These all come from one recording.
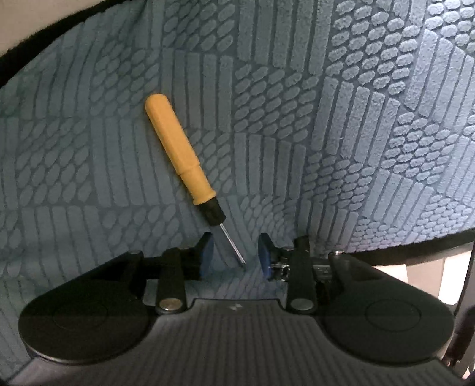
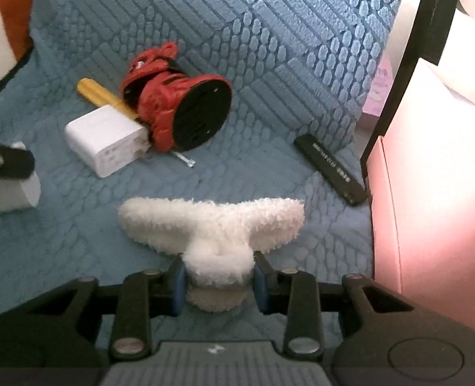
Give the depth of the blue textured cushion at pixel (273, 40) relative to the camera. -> The camera is 22.8 cm from the blue textured cushion at pixel (273, 40).
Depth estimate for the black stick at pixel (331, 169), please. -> I'd say 26.4 cm.
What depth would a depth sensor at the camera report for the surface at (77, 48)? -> Approximately 25.0 cm.
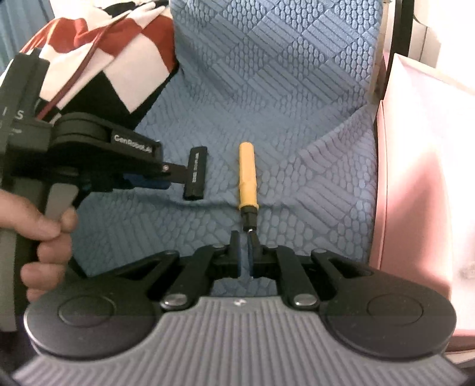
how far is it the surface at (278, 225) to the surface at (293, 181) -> Estimated: 6.0 cm.
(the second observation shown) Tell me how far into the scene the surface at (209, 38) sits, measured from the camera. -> That's 23.7 cm.
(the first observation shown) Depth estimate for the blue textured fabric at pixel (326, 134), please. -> It's about 15.9 cm away.
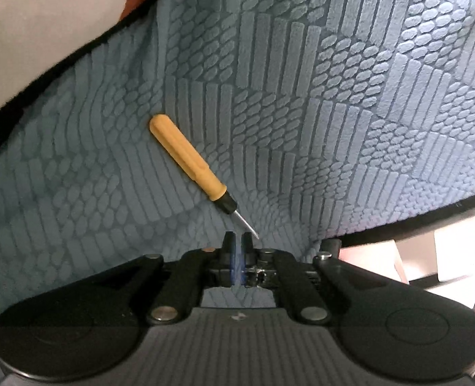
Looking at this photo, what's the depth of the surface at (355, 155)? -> Looks like 23.3 cm.
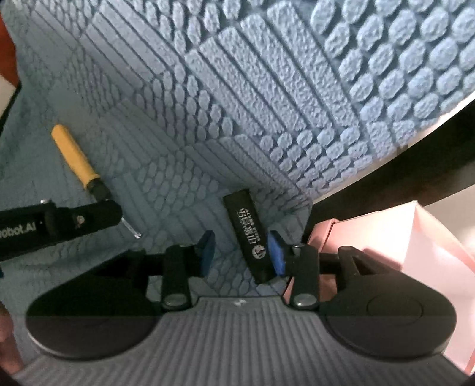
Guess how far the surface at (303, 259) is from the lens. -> It's about 8.7 cm away.
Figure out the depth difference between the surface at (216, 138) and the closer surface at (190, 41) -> Roughly 6.7 cm farther from the camera.
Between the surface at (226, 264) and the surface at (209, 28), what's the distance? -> The distance is about 18.7 cm.
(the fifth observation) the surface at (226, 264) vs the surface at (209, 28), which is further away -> Probably the surface at (226, 264).
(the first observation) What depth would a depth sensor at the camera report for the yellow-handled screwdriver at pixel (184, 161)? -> Around 15.2 cm.
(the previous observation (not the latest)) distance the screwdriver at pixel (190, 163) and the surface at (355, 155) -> 16.1 cm or so.
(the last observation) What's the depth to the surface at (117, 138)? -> 20.2 cm or so.
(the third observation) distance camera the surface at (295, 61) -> Roughly 31.1 cm.
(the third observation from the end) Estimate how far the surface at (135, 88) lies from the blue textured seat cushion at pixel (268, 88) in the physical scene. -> About 23.7 cm, straight-line.
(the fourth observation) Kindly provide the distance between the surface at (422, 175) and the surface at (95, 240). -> approx 31.6 cm
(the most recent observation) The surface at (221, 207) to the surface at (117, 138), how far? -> ~13.4 cm
